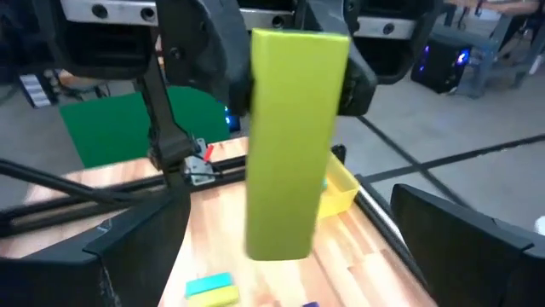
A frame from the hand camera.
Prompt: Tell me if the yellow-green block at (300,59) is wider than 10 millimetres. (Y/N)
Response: Y

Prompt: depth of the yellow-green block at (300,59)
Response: 67 millimetres

